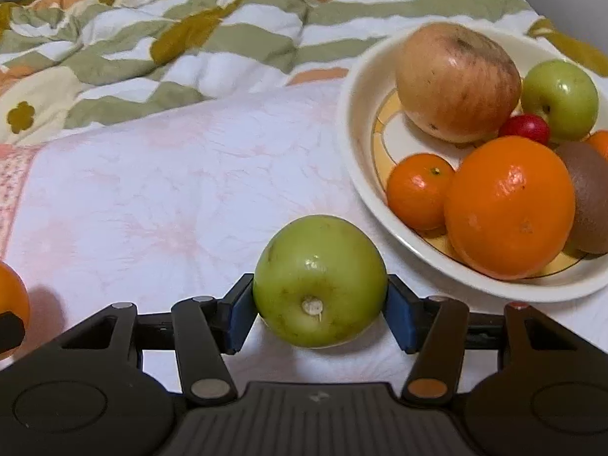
Give your best guess for how wide the green apple seen at (319, 288) is. Give it in meters. No need to be exact.
To fit around the green apple seen at (319, 288), the fingers should spread 0.05 metres.
depth check: the bowl seen at (377, 136) vs the kiwi seen at (602, 208), which is farther
Depth comparison of the bowl seen at (377, 136) and the kiwi seen at (602, 208): the farther is the bowl.
I want to know how far the green apple seen at (319, 288) is from the camera. Give it in meters. No need to be exact.
The depth of the green apple seen at (319, 288) is 0.11 metres.
